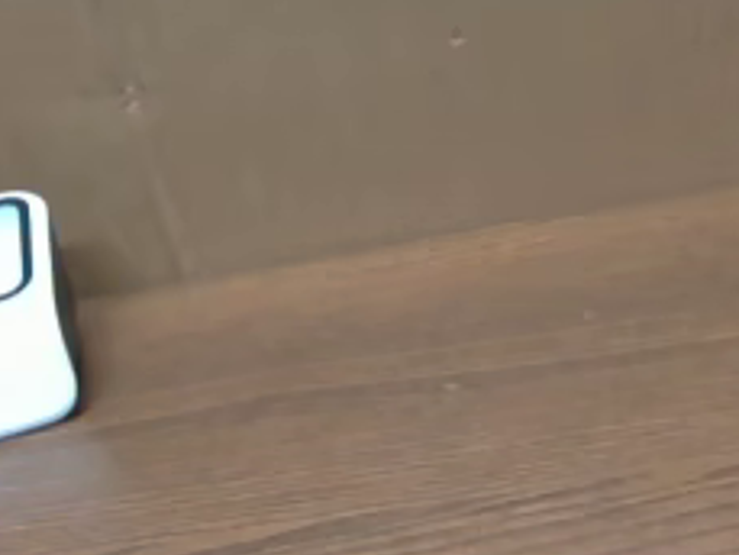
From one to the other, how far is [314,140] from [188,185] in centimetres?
8.4

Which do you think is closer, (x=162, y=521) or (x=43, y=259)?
(x=162, y=521)

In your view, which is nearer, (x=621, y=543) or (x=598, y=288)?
(x=621, y=543)

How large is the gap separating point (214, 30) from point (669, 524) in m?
0.38

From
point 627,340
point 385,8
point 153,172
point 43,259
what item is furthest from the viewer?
point 153,172

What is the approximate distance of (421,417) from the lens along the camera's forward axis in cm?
47.3

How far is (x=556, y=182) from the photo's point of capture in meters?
0.64

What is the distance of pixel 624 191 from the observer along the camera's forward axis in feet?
2.09

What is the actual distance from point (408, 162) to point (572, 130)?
10.0 cm

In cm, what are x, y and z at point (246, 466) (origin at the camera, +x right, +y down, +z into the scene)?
(-5.4, 8.4, 46.6)

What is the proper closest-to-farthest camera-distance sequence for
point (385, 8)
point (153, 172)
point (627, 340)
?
point (627, 340) < point (385, 8) < point (153, 172)

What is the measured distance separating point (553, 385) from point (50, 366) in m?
0.25

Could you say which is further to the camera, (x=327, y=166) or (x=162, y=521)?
(x=327, y=166)

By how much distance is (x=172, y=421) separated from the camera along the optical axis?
0.51 m

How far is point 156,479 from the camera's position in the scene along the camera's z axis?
47.0cm

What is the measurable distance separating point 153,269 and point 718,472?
394 mm

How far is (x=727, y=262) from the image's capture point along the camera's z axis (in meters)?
0.55

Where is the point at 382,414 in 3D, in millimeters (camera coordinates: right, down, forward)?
(6, 63, 482)

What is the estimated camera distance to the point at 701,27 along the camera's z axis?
1.946 feet

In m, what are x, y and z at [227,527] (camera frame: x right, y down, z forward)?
(-0.058, 0.102, 0.427)

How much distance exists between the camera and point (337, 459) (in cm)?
45.7

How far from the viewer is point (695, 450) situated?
1.352 ft

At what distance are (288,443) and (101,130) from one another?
26.0 centimetres
